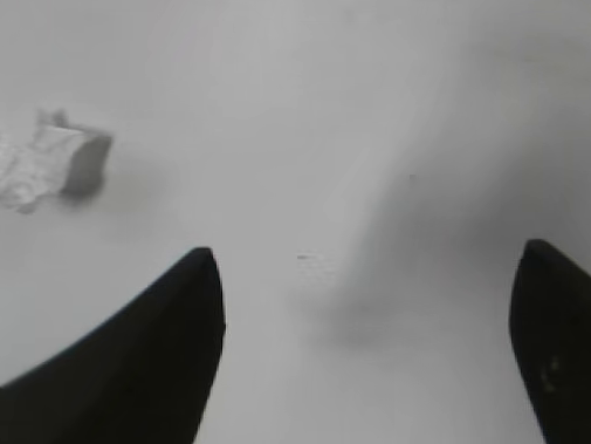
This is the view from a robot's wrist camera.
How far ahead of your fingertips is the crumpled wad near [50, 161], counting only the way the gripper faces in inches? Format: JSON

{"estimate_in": 5.3}

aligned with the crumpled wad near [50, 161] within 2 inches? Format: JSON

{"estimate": false}

